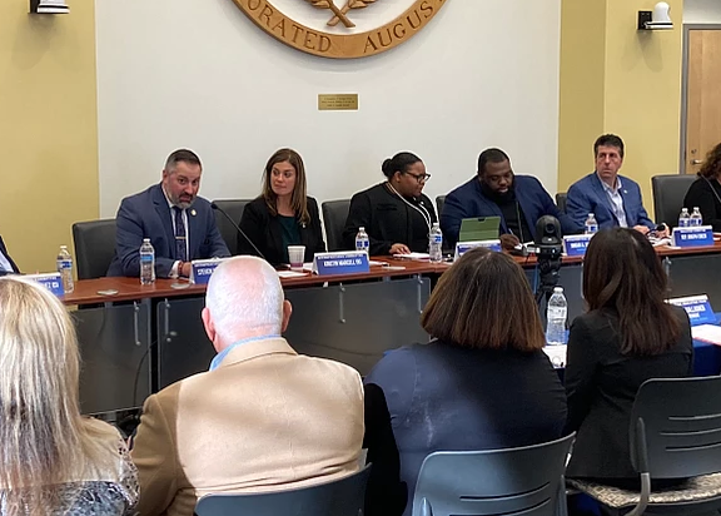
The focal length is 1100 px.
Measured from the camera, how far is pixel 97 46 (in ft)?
19.5

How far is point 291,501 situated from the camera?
2.07 metres

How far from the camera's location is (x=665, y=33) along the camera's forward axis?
25.0 feet

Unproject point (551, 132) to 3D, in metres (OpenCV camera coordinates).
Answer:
(1.33, -0.88, 7.65)

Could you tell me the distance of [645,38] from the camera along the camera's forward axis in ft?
24.8

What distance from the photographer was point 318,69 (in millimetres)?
6704

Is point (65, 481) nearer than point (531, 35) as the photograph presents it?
Yes

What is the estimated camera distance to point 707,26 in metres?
9.19

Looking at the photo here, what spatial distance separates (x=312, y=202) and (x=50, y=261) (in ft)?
4.60

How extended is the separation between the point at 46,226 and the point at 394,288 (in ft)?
6.17

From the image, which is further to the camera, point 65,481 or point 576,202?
point 576,202

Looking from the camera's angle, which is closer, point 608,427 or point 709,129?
point 608,427

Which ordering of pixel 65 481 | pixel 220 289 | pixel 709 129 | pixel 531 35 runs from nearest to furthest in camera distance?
pixel 65 481
pixel 220 289
pixel 531 35
pixel 709 129

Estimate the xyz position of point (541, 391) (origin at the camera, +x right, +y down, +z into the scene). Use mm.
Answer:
(414, 305, 2516)

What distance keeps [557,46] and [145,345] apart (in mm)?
4152

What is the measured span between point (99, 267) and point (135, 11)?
1.64 meters

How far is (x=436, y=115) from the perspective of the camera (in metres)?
7.13

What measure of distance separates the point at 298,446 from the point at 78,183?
3.93 metres

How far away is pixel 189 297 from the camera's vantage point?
15.4 feet

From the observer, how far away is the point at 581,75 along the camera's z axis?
7517 mm

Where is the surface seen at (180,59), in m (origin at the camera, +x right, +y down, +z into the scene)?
(-1.01, -1.12, 6.24)

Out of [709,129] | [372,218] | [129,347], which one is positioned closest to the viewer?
[129,347]

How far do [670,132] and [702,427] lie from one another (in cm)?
521
